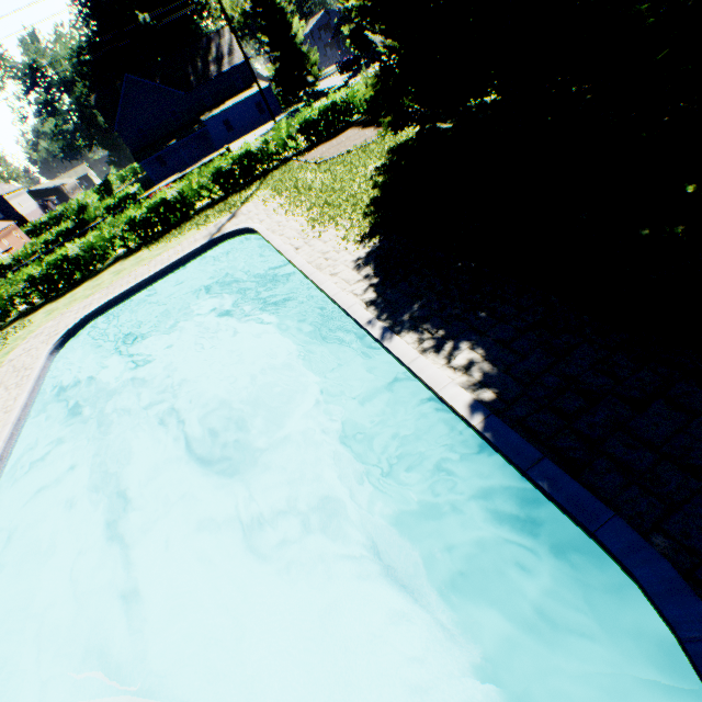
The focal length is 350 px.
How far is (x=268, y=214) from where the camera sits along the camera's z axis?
52.6ft

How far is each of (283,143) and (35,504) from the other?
2259 cm

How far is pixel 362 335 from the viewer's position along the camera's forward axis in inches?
326

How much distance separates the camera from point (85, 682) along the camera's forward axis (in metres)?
6.65

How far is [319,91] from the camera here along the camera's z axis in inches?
1698

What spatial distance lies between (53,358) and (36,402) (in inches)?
116

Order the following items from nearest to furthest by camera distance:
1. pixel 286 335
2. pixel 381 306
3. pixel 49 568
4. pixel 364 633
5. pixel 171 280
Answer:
pixel 364 633
pixel 381 306
pixel 49 568
pixel 286 335
pixel 171 280

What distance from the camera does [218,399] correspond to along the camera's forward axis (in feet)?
39.2

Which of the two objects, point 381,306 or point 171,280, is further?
point 171,280

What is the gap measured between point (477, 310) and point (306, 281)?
6266mm

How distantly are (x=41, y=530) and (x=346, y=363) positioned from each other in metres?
9.37

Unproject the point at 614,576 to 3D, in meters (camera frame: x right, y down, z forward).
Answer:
(2.82, 2.41, 3.75)

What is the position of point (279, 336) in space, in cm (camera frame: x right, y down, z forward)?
(-276, -57, 1349)

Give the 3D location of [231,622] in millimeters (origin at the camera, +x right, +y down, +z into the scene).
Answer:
(-2156, 4919, 6359)

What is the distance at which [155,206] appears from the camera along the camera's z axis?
70.2 feet

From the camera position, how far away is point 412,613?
17.6 feet

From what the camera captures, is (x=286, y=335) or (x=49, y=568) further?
(x=286, y=335)

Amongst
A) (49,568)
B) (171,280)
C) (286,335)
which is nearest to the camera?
(49,568)

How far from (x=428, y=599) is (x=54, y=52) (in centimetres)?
10784

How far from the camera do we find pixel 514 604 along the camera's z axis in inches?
195

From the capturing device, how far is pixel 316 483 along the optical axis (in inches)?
308

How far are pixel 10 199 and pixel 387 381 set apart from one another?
3043 inches

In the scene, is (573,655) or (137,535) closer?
(573,655)
